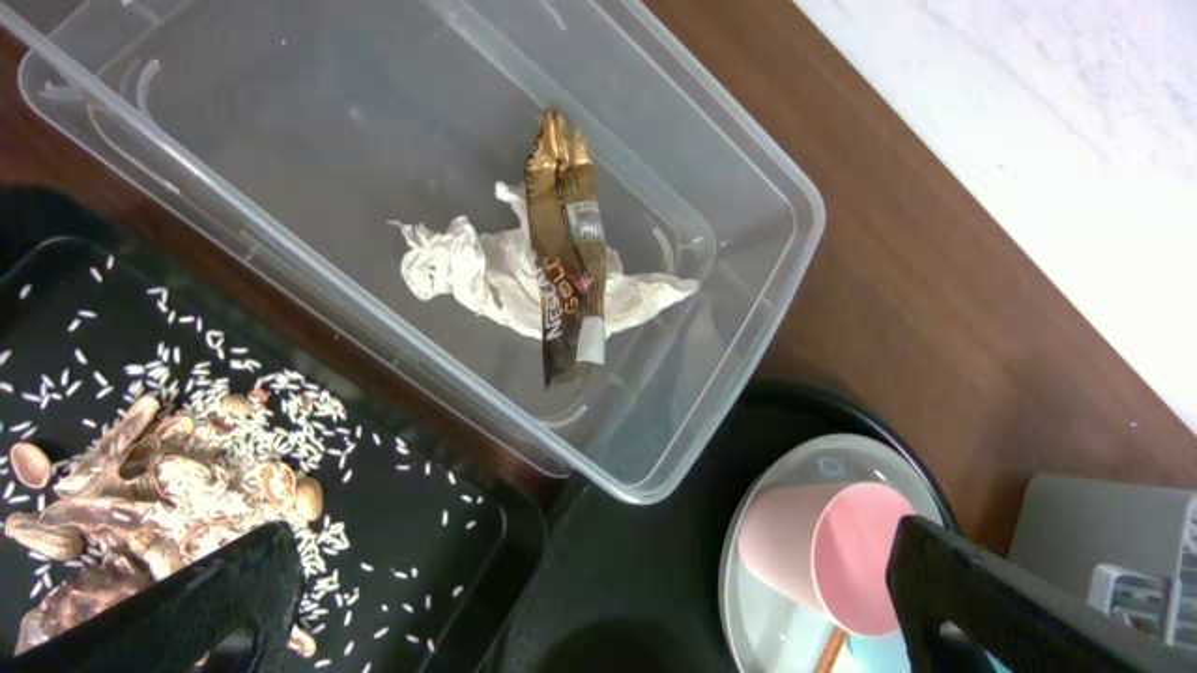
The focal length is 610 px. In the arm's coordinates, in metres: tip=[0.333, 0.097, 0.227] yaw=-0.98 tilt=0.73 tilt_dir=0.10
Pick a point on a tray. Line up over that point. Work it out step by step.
Tray: pixel (85, 270)
Going straight down, the gripper lands at: (418, 476)
Error right in the image: about -0.148 m
Error up in the image: about 0.090 m
Image right, in the arm's axes = (cos(yaw), sin(yaw)) = (cos(-0.98), sin(-0.98)) = (0.557, -0.830)
Image up, in the arm's axes = (-sin(yaw), cos(yaw)) = (0.830, 0.557)
Move = error right * image right + error up * image up = -0.148 * (0.557, -0.830) + 0.090 * (0.830, 0.557) = (-0.008, 0.173) m
New position = tip + move = (0.333, 0.097) + (-0.008, 0.173) = (0.325, 0.270) m
Length of the move = sqrt((-0.008)^2 + 0.173^2) = 0.173 m
Lined up before moving (within 0.02 m)? 0.173 >= 0.02, so no
